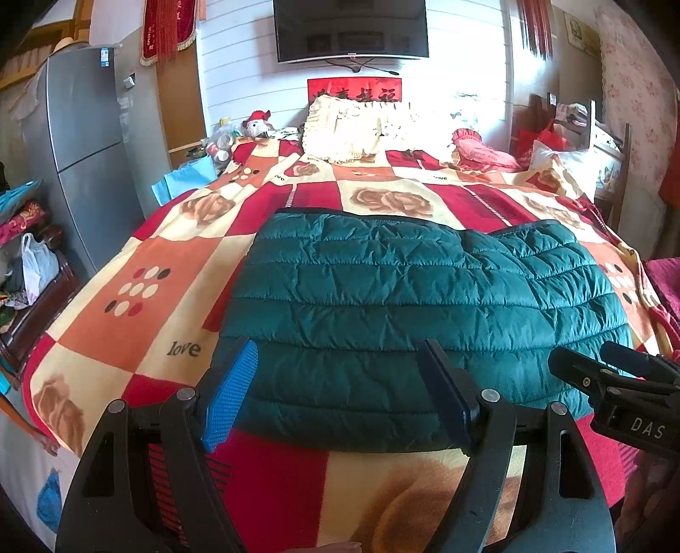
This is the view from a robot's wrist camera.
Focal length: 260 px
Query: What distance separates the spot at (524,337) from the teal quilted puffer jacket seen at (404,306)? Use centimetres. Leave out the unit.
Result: 11.0
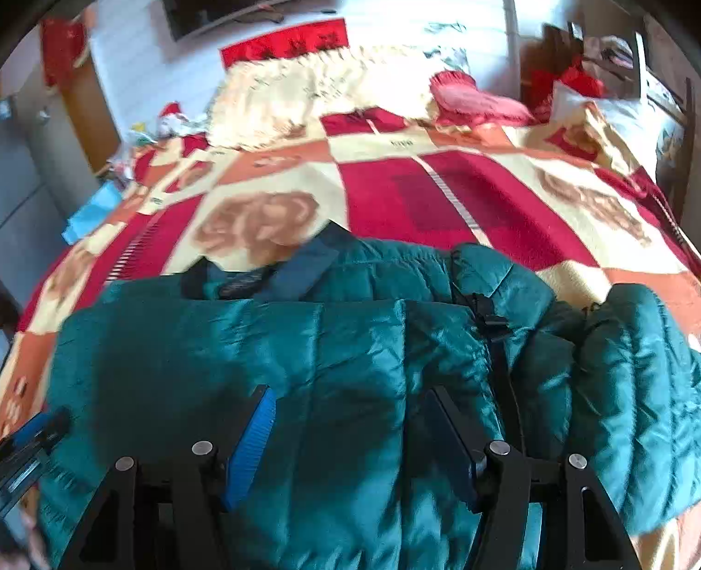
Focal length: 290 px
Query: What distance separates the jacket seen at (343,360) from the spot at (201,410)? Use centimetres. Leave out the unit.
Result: 8.4
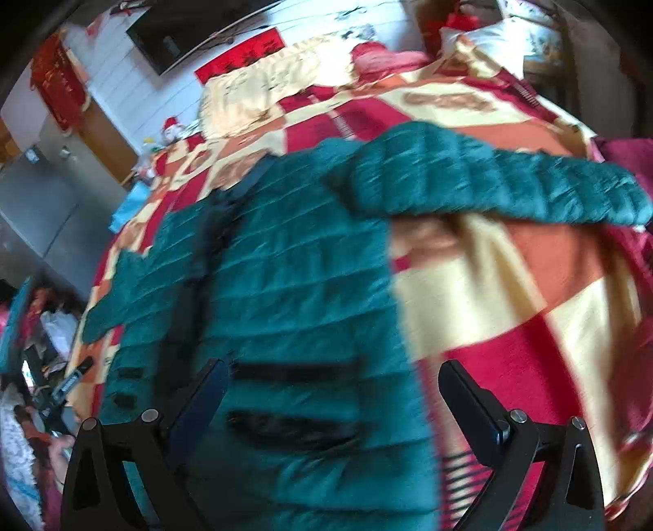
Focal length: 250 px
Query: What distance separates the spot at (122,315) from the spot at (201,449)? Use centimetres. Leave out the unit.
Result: 38.3
